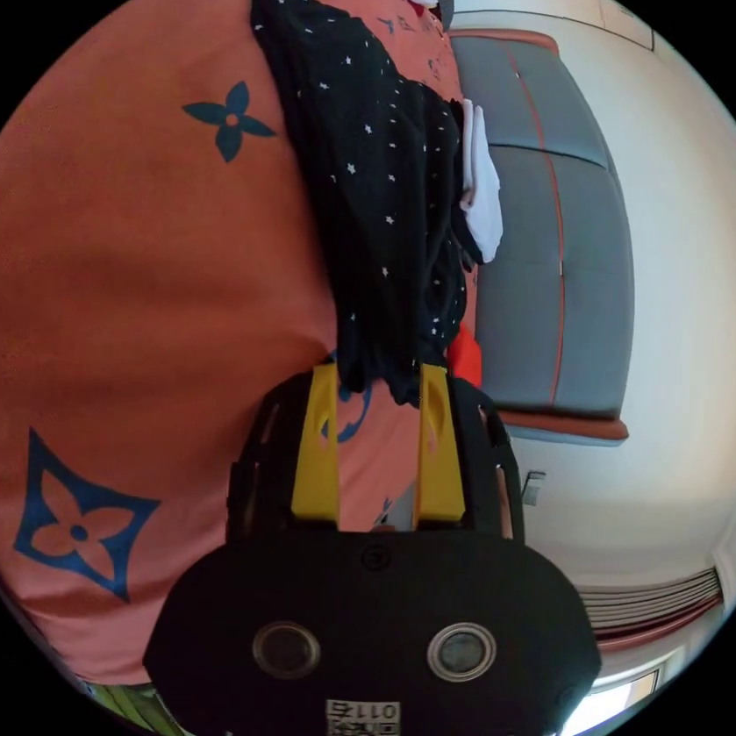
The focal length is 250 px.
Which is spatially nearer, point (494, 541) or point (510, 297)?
point (494, 541)

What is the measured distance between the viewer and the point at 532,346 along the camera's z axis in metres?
0.740

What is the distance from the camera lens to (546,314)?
27.50 inches

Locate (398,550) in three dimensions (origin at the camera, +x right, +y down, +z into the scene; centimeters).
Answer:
(0.7, 4.0, 4.6)

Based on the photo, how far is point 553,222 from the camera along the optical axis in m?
0.617

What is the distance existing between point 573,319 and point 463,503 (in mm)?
931

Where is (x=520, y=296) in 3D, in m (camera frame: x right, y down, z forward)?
(0.514, -0.239, 0.720)

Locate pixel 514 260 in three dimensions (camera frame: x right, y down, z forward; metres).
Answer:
(0.494, -0.363, 0.701)

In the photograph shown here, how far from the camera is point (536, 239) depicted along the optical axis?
25.81 inches

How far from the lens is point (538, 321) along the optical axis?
2.344 feet

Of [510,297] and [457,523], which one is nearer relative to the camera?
[457,523]

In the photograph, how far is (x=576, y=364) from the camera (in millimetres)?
688

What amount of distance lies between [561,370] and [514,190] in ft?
2.150

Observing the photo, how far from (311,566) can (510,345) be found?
2.912ft

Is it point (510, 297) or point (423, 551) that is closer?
point (423, 551)

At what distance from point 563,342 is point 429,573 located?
939mm

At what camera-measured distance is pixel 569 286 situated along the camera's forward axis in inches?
25.44

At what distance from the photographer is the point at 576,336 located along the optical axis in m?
0.670

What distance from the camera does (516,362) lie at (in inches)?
30.33

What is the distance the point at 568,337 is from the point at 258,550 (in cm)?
97.3

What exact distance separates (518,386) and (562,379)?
0.174 m
